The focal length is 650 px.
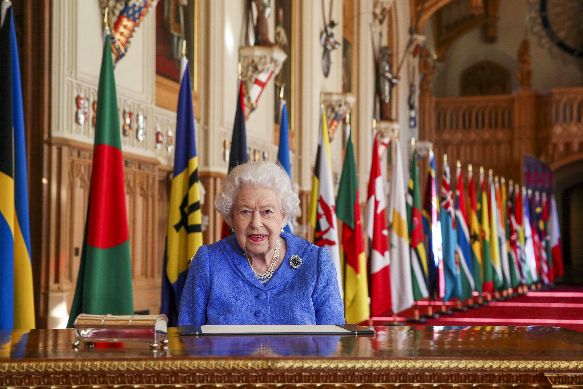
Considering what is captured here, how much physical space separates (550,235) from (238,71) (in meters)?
13.6

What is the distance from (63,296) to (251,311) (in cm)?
282

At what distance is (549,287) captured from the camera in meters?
16.6

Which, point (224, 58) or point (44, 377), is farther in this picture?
point (224, 58)

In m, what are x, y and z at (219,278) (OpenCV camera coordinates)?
(-0.28, 0.32, 2.50)

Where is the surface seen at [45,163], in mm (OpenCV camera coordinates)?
(-1805, -226, 4777)

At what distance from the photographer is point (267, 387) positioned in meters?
1.64

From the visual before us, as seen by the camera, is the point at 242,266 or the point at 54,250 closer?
the point at 242,266

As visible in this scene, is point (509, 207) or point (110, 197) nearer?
point (110, 197)

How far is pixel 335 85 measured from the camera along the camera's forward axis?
12.4 m

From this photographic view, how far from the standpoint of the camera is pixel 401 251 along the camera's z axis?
847 centimetres

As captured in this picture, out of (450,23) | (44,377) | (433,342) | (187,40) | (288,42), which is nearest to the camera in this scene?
(44,377)

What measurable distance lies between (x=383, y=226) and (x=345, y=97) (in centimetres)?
413

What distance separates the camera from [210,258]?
2.54 metres

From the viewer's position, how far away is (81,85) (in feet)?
16.5

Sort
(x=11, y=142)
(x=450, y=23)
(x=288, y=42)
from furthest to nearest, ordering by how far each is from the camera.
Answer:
(x=450, y=23), (x=288, y=42), (x=11, y=142)

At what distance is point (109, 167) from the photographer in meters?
3.88

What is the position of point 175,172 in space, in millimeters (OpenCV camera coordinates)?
(-828, -160, 4625)

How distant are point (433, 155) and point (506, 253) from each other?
501cm

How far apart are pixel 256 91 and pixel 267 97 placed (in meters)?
1.00

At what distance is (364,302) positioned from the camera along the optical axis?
6.77m

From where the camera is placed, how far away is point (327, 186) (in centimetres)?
676

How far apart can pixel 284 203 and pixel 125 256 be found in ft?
5.16
